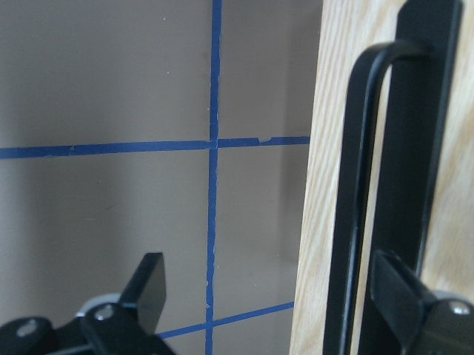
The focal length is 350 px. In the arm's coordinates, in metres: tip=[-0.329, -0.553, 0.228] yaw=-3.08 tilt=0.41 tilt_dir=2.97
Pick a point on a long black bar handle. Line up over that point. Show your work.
Long black bar handle: at (367, 74)
Spot straight below the gripper: (173, 155)
Offset right in the image: about 0.027 m
Offset up in the image: about 0.082 m
Image right, in the arm's axes = (cos(yaw), sin(yaw)) = (cos(-3.08), sin(-3.08)) = (-0.998, -0.062)
Image up, in the arm's axes = (-sin(yaw), cos(yaw)) = (0.062, -0.998)
Move = offset right * image right + offset up * image up = 0.027 * (-0.998, -0.062) + 0.082 * (0.062, -0.998) = (-0.022, -0.084) m
Goal = tip + move = (-0.329, -0.553) + (-0.022, -0.084) = (-0.351, -0.637) m
Distance to move = sqrt((-0.022)^2 + (-0.084)^2) = 0.087 m
Already lined up (within 0.02 m)? 0.087 >= 0.02, so no
